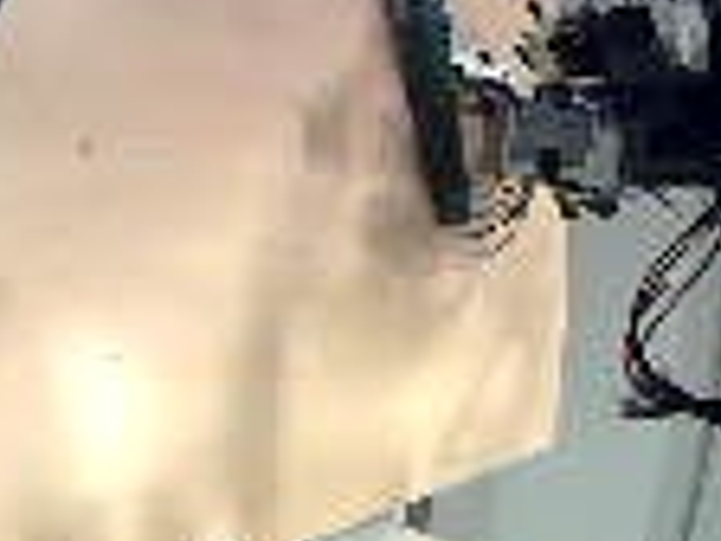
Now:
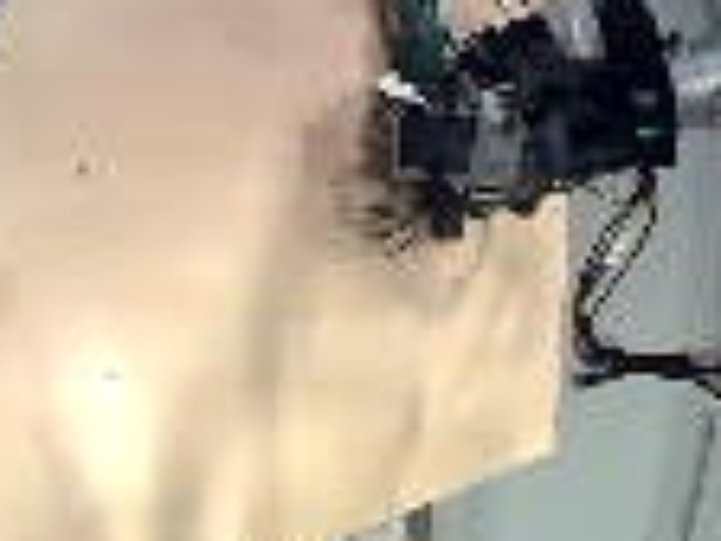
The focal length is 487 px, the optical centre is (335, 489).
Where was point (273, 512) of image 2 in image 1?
[273, 504]
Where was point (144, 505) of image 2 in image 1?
[143, 496]
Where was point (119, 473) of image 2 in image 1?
[117, 463]
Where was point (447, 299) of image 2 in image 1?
[451, 292]
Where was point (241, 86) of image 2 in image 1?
[245, 75]
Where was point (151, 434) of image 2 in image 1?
[150, 422]
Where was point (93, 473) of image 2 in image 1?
[91, 463]
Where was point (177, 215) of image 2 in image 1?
[179, 202]
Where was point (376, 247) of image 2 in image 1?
[377, 239]
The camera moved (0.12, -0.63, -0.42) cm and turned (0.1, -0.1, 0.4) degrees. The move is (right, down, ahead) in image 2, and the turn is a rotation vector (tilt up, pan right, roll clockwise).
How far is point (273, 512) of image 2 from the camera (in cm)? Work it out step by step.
In image 1: (273, 504)
Lens distortion: small
Corrected for the turn = (273, 504) rotated by (-0.1, 0.1, -0.4) degrees = (274, 505)
Parallax in y = 505 - 512 = -7 px, too small to triangulate
Depth: about 40.3 cm
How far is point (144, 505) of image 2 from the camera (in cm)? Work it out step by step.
In image 1: (143, 496)
Lens distortion: too large to triangulate
Depth: about 32.9 cm
